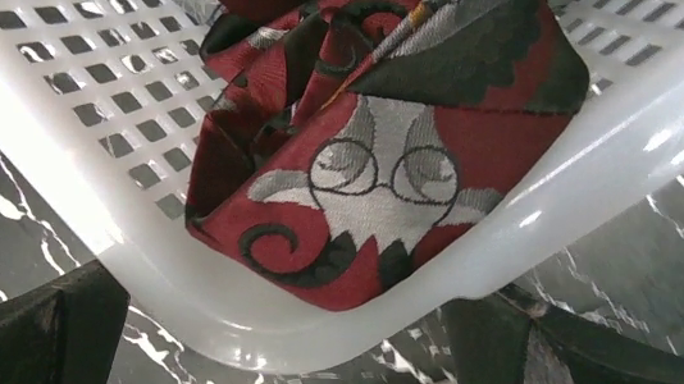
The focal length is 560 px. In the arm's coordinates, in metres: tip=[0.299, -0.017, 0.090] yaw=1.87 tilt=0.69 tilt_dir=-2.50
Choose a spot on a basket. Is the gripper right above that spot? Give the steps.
Basket: at (112, 105)
Spot straight below the gripper: (281, 265)
Gap right in the picture ≈ -0.041 m
Gap up in the picture ≈ 0.043 m
Picture right, in the arm's axes = (cos(yaw), sin(yaw)) = (cos(1.87), sin(1.87)) = (-0.295, 0.956)
Picture up, in the arm's axes = (-sin(yaw), cos(yaw)) = (-0.956, -0.295)
Move = gap right × picture right + gap up × picture up = -0.041 × (-0.295, 0.956) + 0.043 × (-0.956, -0.295) = (-0.029, -0.052) m
Goal = tip + move = (0.299, -0.017) + (-0.029, -0.052) = (0.270, -0.069) m
Length of the move = √((-0.029)² + (-0.052)²) = 0.060 m
Lined up (within 0.02 m)? 0.060 ≥ 0.02, so no
